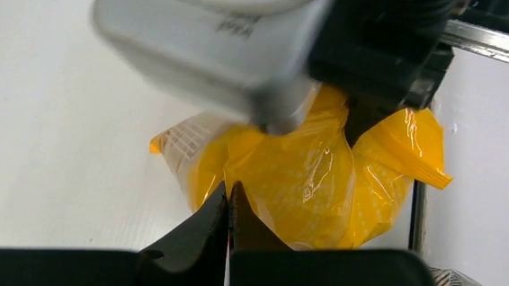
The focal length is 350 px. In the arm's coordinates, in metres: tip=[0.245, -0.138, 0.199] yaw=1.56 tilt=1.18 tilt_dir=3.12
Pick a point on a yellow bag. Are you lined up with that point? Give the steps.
Yellow bag: pixel (325, 194)
Going straight down, the gripper lands at: (231, 225)
Gap right in the image ≈ 0.047 m
Gap up in the image ≈ 0.003 m
Image right, in the arm's axes = (cos(yaw), sin(yaw)) = (cos(1.56), sin(1.56)) = (0.011, 1.000)
Image up, in the arm's axes = (-sin(yaw), cos(yaw)) = (-1.000, 0.011)
Move = gap right · image right + gap up · image up = 0.047 · (0.011, 1.000) + 0.003 · (-1.000, 0.011) = (-0.002, 0.047) m
Goal = tip + move = (0.245, -0.138) + (-0.002, 0.047) = (0.243, -0.091) m
Length of the move = √((-0.002)² + 0.047²) = 0.047 m
Lined up (within 0.02 m)? 0.047 ≥ 0.02, so no
